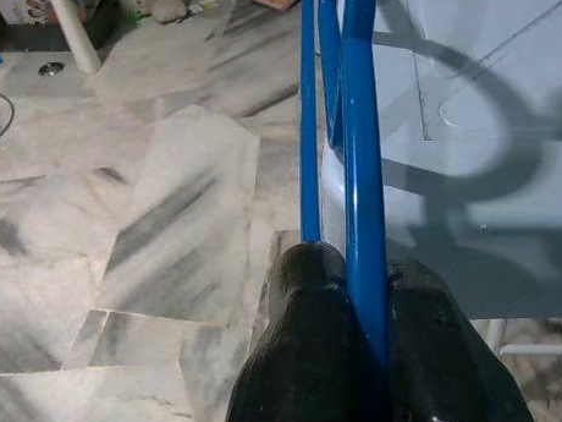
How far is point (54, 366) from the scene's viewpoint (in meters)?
0.949

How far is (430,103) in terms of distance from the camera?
168 mm

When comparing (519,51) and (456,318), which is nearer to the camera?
(456,318)

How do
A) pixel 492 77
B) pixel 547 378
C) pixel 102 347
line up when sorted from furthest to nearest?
pixel 102 347 > pixel 547 378 > pixel 492 77

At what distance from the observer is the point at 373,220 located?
0.254 ft

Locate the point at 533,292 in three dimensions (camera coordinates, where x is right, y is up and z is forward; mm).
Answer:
(76, -25, 142)

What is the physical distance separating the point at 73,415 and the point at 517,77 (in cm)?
92.8

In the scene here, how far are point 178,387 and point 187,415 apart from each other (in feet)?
0.186

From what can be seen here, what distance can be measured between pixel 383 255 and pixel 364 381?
0.019m

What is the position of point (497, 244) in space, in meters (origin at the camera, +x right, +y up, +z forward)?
(0.061, -0.009, 0.133)

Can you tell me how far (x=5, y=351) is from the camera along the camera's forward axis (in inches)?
38.96

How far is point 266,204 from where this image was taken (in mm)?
1160

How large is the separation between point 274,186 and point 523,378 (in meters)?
0.684

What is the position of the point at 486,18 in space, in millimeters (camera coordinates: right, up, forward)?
(86, 81, 204)

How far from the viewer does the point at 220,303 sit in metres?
0.989

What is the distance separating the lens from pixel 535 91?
168 mm

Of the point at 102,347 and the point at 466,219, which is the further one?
the point at 102,347

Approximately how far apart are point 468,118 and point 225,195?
3.469 ft

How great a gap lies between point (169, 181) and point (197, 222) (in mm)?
171

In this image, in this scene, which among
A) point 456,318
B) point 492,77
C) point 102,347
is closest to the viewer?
point 456,318

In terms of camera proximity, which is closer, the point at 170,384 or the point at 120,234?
the point at 170,384

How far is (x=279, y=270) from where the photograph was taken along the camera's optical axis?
93mm

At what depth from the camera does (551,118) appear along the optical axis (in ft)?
0.519
